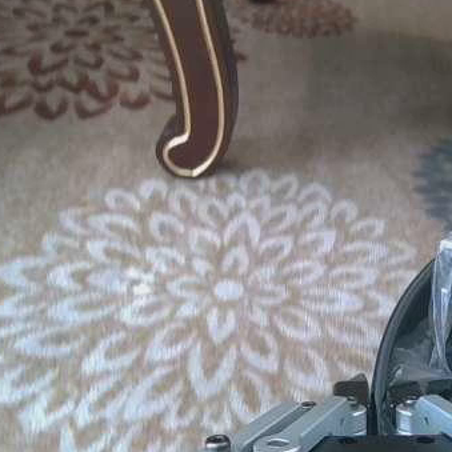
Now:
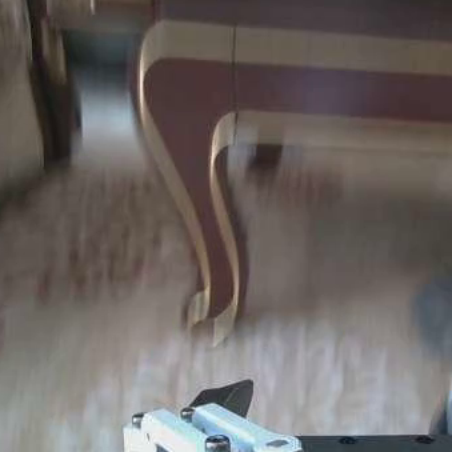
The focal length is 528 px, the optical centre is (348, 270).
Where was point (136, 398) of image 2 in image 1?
[101, 241]
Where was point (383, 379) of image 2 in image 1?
[380, 243]
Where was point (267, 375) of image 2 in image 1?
[250, 228]
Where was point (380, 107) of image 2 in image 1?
out of view
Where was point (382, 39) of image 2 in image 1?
out of view
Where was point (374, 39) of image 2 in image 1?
out of view
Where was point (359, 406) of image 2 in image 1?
[350, 270]
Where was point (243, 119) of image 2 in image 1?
out of view
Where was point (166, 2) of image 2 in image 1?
out of view
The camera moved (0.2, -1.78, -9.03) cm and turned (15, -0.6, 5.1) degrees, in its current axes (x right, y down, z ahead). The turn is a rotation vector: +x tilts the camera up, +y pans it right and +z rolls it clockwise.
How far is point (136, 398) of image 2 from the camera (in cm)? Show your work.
Same point in image 1: (101, 241)
Lens distortion: small
With the camera's turn undone = (101, 241) rotated by (-15, 0.6, -5.1) degrees = (106, 403)
Parallax in x = 106 - 136 = -30 px
Pixels from centre = 106 - 348 = -242 px
Depth = (focal length * move right - pixels from centre * move ahead) / parallax = (528 * 0.2 - (-242) * (-9.03)) / (-30) = (105.6 - 2185.26) / (-30) = -2079.66 / (-30) = 69.3 cm
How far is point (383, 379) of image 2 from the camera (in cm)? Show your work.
Same point in image 1: (380, 243)
Lens distortion: small
With the camera's turn undone = (380, 243) rotated by (-15, 0.6, -5.1) degrees = (390, 380)
Parallax in x = 390 - 383 = 7 px, too small to triangulate
Depth by eye ~ 75.1 cm
